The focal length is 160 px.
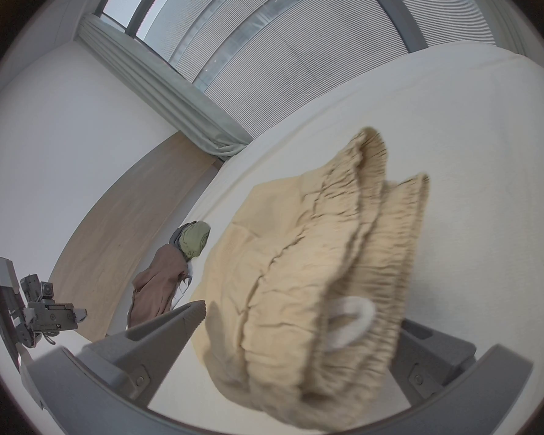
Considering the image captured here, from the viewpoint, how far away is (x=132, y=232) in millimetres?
690

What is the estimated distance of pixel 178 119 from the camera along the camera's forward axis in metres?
0.98

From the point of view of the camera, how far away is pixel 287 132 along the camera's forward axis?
1.766 feet

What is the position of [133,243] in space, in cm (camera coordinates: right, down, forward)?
(-74.0, 13.1, 67.7)

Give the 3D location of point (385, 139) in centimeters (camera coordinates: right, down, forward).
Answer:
(15.2, -10.8, 17.3)

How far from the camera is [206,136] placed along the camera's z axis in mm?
1068

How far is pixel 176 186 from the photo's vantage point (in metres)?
0.95

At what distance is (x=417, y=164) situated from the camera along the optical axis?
0.387ft

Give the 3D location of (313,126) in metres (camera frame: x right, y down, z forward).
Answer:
(0.114, -0.255, 0.400)

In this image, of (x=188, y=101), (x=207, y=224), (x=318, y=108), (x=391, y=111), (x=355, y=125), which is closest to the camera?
(x=391, y=111)

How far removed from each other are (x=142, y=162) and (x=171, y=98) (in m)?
0.51

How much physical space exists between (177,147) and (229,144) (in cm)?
38.8

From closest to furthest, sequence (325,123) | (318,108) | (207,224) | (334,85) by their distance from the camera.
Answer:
(325,123) < (207,224) < (318,108) < (334,85)

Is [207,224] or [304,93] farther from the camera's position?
[304,93]

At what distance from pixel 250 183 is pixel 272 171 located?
0.278ft

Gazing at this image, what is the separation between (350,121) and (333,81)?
2.815ft

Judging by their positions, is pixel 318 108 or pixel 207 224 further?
pixel 318 108

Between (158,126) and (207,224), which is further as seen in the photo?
(158,126)

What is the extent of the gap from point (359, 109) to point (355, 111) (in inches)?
0.42

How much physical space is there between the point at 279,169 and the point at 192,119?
105.0 centimetres

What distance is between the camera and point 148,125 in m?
0.94

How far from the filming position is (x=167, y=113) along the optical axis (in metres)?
0.94

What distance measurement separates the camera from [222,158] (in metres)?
1.21
